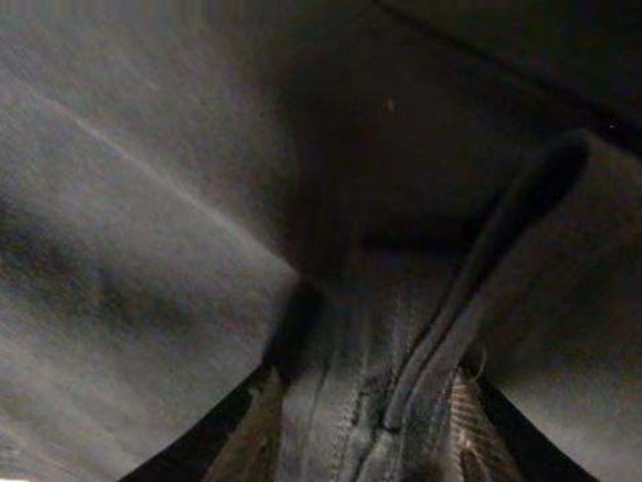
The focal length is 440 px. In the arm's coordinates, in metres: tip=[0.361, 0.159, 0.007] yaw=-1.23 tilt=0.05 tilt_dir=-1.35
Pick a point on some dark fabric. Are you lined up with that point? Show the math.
Dark fabric: at (385, 390)
Spot straight below the gripper: (366, 396)
Gap right in the image ≈ 0.004 m
Gap up in the image ≈ 0.002 m
Image right, in the arm's axes = (cos(yaw), sin(yaw)) = (cos(-1.23), sin(-1.23)) = (0.334, -0.942)
Image up, in the arm's axes = (-sin(yaw), cos(yaw)) = (0.942, 0.334)
Move = gap right · image right + gap up · image up = 0.004 · (0.334, -0.942) + 0.002 · (0.942, 0.334) = (0.003, -0.003) m
Goal = tip + move = (0.361, 0.159) + (0.003, -0.003) = (0.364, 0.156) m
Length of the move = √(0.003² + (-0.003)²) = 0.004 m
Lined up (within 0.02 m)? 0.004 < 0.02, so yes
